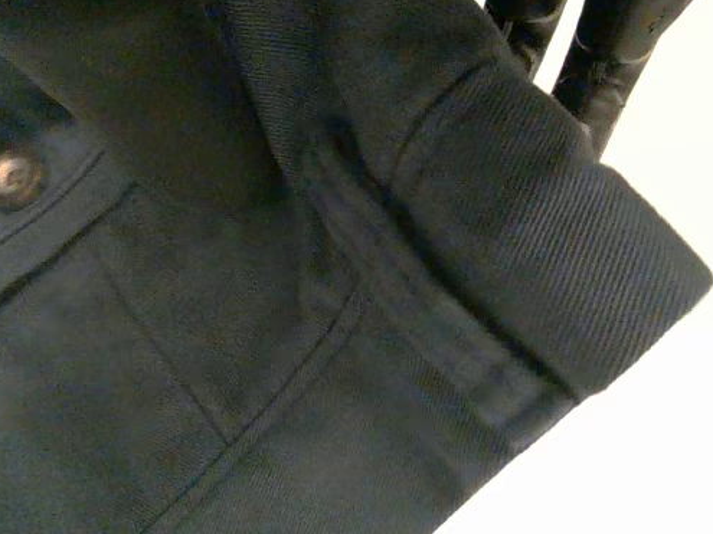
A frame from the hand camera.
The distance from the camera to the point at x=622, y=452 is 35.0 cm.
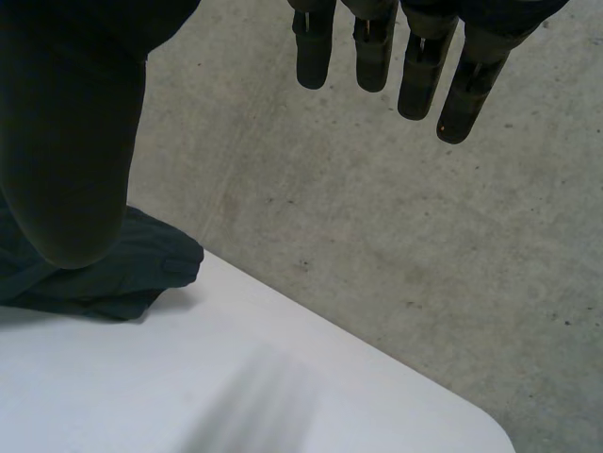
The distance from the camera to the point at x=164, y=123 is 73.1 cm.
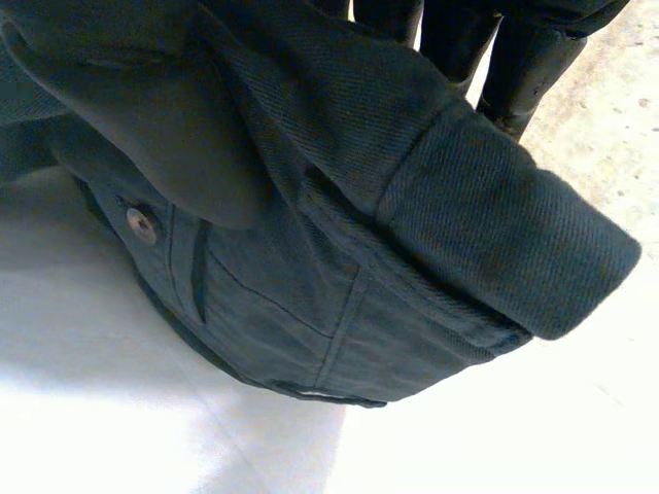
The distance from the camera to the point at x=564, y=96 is 59.2 cm.
